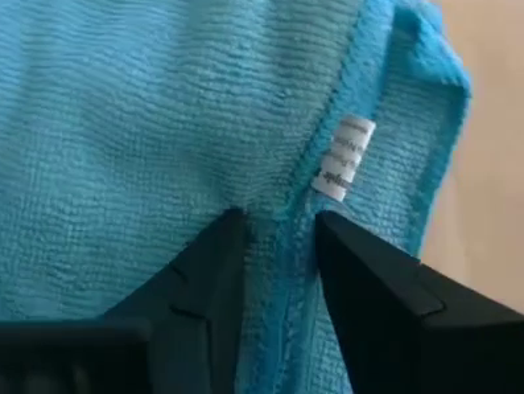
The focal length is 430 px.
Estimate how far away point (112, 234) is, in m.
0.102
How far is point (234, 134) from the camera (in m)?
0.101
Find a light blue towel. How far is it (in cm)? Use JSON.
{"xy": [100, 76], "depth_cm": 10.7}
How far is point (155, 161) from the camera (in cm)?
10.5
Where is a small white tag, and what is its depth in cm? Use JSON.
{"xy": [345, 155], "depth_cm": 10.2}
